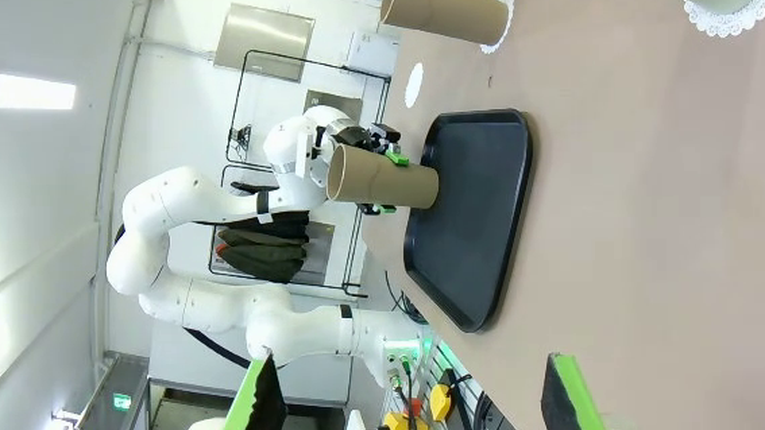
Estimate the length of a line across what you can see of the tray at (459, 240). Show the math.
True size ≈ 26.6 cm
Edge pixels: (444, 312), (487, 111)
Size in pixels = √((487 − 444)² + (312 − 111)²) = 206 px
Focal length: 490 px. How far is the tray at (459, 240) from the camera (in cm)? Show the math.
Distance = focal length × true size ÷ size in pixels = 490 × 26.6 ÷ 206 = 63.3 cm
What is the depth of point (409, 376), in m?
1.02
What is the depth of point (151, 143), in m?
4.02
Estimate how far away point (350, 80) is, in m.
4.31
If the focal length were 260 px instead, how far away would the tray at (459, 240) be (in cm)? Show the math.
Distance = focal length × true size ÷ size in pixels = 260 × 26.6 ÷ 206 = 33.6 cm
